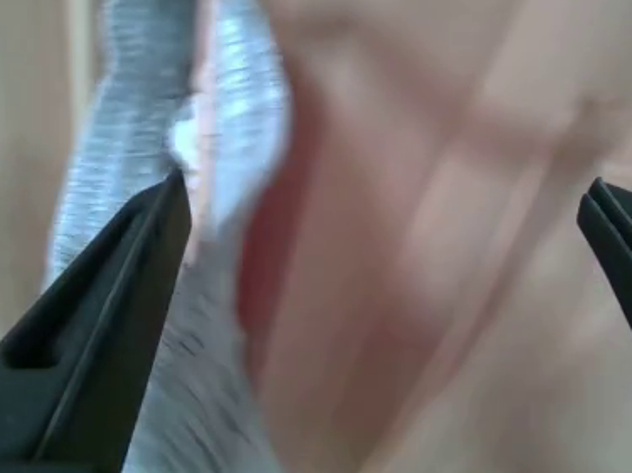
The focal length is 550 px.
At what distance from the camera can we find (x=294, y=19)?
0.379 metres

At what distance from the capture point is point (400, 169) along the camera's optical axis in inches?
16.93

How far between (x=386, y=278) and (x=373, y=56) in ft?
0.733

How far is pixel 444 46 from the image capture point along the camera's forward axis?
35.1 centimetres

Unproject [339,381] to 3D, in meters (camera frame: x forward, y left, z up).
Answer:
(0.672, -0.031, -0.180)

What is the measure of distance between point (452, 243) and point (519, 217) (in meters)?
0.065

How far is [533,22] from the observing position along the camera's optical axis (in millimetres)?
317

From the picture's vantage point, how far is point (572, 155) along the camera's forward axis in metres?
0.364

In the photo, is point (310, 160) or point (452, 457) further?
point (452, 457)

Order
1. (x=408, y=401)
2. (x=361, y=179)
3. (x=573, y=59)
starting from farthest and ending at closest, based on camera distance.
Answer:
1. (x=408, y=401)
2. (x=361, y=179)
3. (x=573, y=59)

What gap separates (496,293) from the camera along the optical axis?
47.8 cm

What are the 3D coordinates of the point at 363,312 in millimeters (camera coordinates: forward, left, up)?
(567, -51, -80)

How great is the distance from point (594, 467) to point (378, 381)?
0.260 metres

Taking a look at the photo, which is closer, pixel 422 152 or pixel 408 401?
pixel 422 152

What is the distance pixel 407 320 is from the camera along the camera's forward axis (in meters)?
0.548

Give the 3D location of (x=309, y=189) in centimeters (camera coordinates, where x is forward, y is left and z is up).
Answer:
(48.1, 0.5, 4.2)

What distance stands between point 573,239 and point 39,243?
68.6cm

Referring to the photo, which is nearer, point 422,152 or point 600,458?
point 422,152

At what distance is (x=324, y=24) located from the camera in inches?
14.63

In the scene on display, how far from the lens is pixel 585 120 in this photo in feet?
1.129

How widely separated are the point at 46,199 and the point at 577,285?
61.0cm

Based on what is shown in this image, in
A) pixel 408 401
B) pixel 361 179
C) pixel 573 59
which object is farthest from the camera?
pixel 408 401

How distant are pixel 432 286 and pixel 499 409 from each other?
193mm
